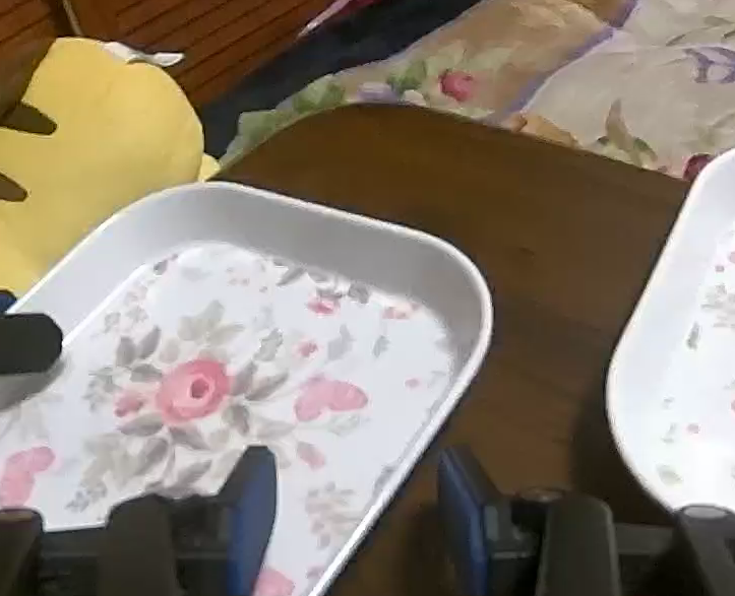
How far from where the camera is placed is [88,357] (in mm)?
206

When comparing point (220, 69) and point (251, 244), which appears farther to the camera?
point (220, 69)

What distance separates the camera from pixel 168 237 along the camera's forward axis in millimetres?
229

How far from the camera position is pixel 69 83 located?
1.828 ft

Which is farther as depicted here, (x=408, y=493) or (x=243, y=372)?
(x=243, y=372)

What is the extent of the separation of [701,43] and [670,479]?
82.0cm

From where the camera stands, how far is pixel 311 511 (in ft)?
0.524

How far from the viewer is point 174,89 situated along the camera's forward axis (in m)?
0.590

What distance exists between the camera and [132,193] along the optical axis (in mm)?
567

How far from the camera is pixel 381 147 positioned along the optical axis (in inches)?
11.42

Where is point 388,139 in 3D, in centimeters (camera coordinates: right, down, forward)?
(0.9, -6.3, 29.2)

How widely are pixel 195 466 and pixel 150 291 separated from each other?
67 millimetres

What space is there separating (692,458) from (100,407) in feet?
0.500

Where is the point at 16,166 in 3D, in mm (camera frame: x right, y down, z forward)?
(-277, -104, 542)

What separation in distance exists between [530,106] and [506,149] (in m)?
0.510

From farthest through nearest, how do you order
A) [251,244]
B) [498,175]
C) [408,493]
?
[498,175] → [251,244] → [408,493]

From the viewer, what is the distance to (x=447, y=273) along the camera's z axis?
186 millimetres

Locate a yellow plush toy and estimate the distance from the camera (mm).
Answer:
[33,170], 542 mm
